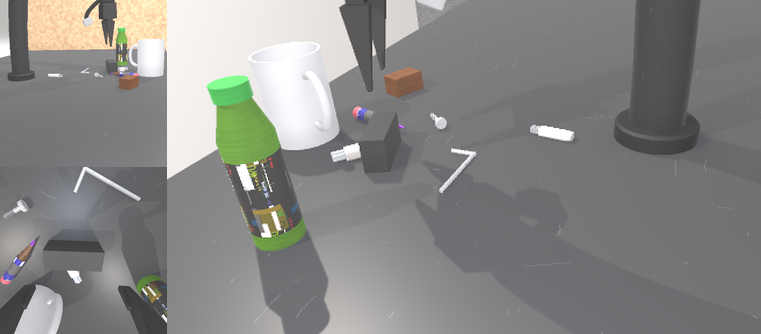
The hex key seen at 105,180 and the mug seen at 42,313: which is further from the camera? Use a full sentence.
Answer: For the hex key seen at 105,180 versus the mug seen at 42,313, the deeper object is the mug.
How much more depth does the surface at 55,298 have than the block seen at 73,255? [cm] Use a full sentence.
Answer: The distance from the camera to the surface at 55,298 minus the distance to the block seen at 73,255 comes out to 2.7 cm.
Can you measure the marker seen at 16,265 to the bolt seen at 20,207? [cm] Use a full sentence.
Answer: The 3D distance between the marker seen at 16,265 and the bolt seen at 20,207 comes to 8.5 cm.
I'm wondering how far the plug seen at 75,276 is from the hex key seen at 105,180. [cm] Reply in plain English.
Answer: Straight-line distance, the hex key seen at 105,180 to the plug seen at 75,276: 13.9 cm.
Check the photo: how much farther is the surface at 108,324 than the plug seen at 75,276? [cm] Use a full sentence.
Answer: Seen from the camera, the surface at 108,324 lies further off than the plug seen at 75,276 by about 8.0 cm.
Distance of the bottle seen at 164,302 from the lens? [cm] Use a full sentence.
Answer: The bottle seen at 164,302 sits 16.4 cm from the camera.
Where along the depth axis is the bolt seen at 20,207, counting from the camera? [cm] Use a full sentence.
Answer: In camera coordinates, the bolt seen at 20,207 has a depth of 13.4 cm.
